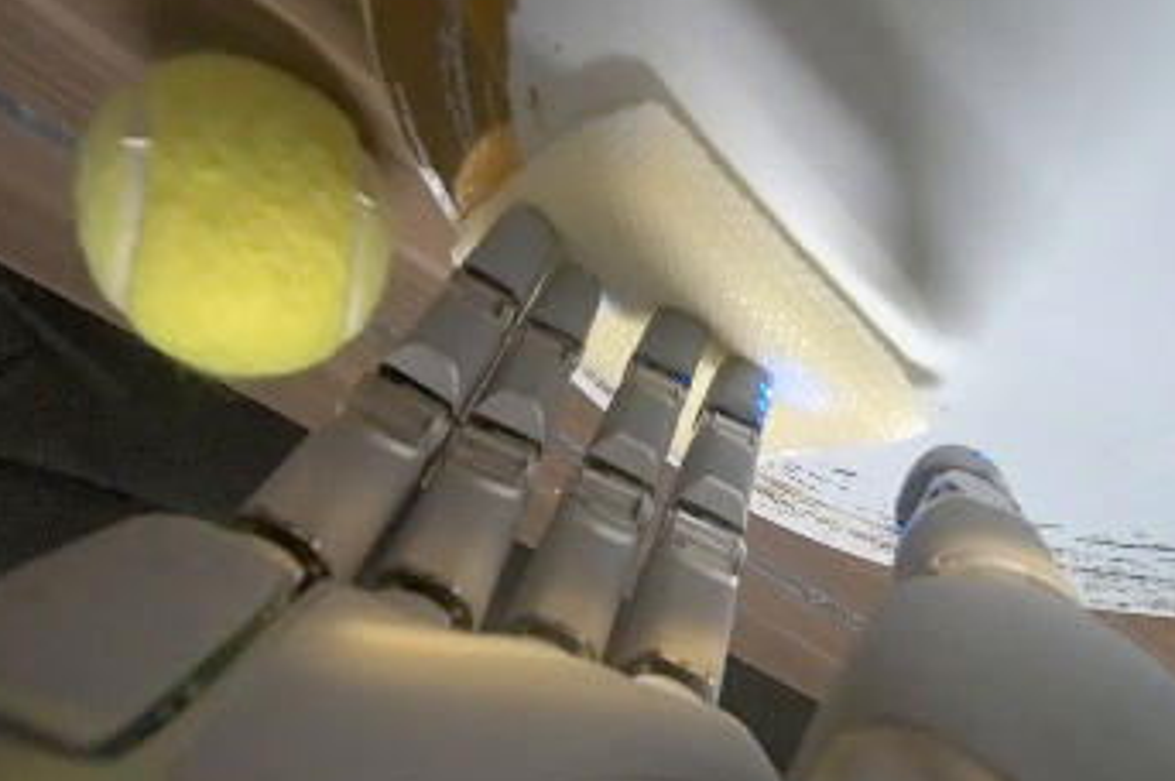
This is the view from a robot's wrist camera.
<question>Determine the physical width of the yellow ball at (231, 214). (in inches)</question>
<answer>about 2.2 in</answer>
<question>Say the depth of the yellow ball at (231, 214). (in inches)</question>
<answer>about 5.5 in</answer>
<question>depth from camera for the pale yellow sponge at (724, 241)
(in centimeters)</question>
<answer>about 12.9 cm</answer>
